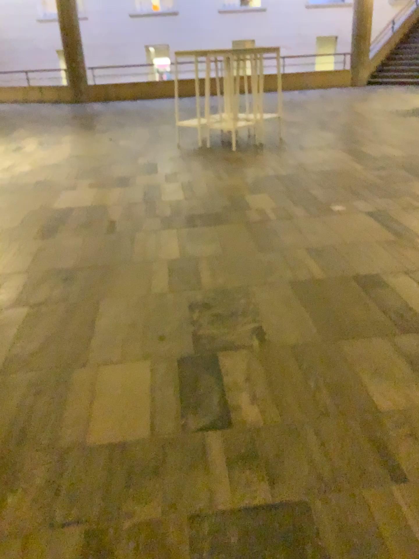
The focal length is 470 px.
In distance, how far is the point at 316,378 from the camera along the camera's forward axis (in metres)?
1.82

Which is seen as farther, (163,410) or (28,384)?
(28,384)

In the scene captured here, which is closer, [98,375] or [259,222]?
[98,375]

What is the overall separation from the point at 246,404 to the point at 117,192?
10.4ft

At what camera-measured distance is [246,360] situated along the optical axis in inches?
77.2

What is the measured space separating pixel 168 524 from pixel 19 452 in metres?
0.59

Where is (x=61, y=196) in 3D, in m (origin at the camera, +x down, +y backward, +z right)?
(-0.72, -4.42, -1.39)

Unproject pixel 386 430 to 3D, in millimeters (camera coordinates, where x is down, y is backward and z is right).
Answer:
(520, -1556, 590)

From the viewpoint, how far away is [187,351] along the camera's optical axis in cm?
204

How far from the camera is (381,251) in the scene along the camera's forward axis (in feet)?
9.51

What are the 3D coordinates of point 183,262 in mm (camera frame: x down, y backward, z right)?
(-70, -2896, -156)

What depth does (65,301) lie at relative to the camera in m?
2.51

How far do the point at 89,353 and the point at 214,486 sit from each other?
90 centimetres

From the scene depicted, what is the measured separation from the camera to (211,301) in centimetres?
243

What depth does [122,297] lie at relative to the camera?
2518 mm

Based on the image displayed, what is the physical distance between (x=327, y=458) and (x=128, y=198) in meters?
3.23

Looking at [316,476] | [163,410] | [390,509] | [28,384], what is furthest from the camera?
[28,384]

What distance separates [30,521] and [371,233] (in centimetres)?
264

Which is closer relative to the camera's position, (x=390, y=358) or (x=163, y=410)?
(x=163, y=410)

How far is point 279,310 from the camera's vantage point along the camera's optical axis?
2.31 metres

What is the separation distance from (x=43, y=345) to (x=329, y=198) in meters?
2.70

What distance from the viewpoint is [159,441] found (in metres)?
1.56

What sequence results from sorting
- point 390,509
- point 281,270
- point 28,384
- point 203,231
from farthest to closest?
point 203,231 → point 281,270 → point 28,384 → point 390,509
